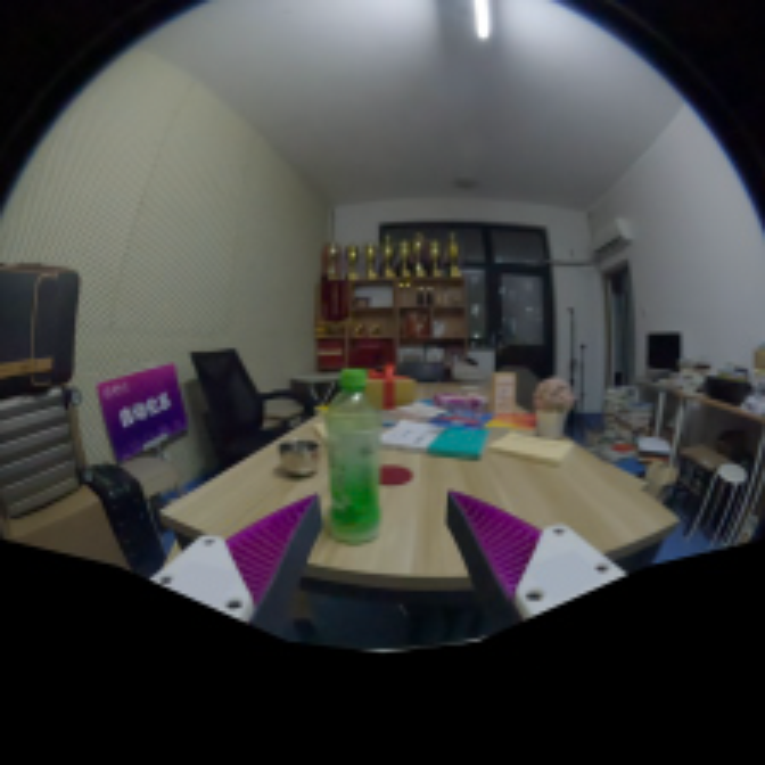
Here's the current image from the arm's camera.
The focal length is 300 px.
Q1. In a mirror-image copy of this photo, is the purple sign at <145, 411> to the right or left of the small dark cup at <302, 455>?
A1. Right

Q2. If I put my fingers on the right side of the green translucent bottle at <353, 466>, from the camera's view, are they between the green translucent bottle at <353, 466> and the purple sign at <145, 411>?
A2. No

Q3. If the arm drove the camera straight at either of the small dark cup at <302, 455> or the green translucent bottle at <353, 466> at the same speed, which would leave less time to stop before impact?
A3. The green translucent bottle

